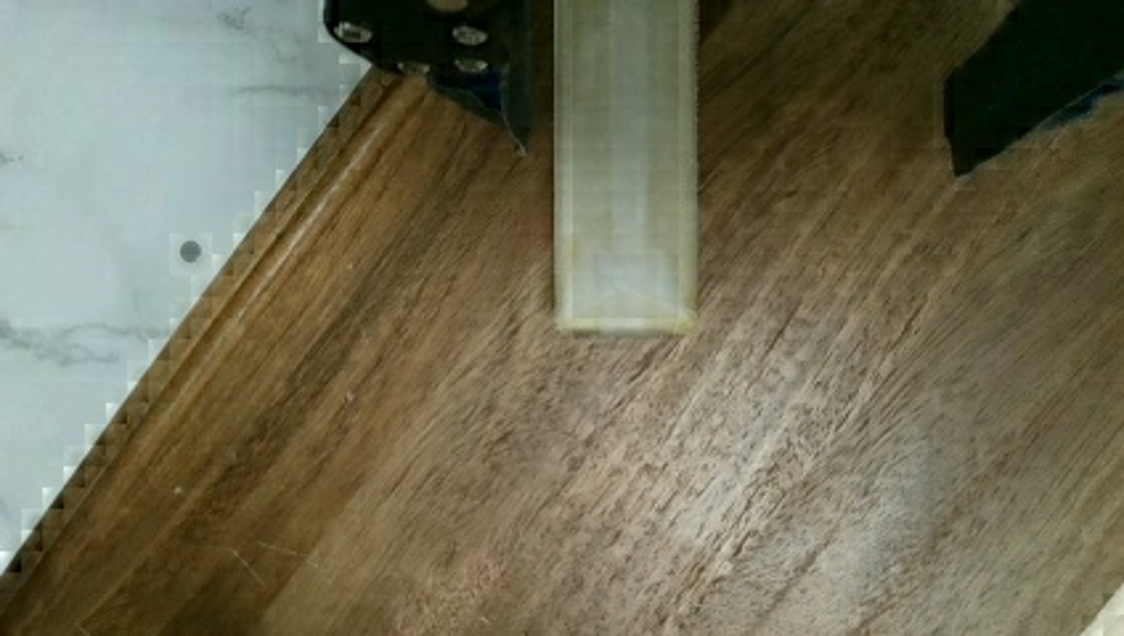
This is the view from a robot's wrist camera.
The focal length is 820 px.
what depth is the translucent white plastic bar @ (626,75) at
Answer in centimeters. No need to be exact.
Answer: 18
